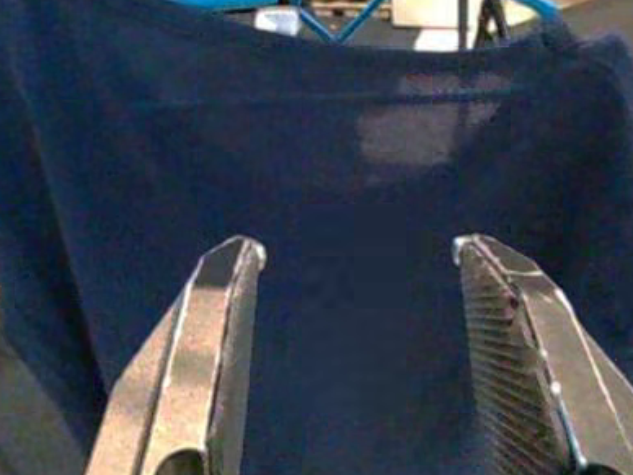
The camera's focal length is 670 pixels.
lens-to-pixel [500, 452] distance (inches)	4
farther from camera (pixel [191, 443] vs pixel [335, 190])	pixel [335, 190]
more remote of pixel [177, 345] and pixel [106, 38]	pixel [106, 38]
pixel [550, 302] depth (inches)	3
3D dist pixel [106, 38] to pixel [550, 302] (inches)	10
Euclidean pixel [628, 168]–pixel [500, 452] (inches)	9
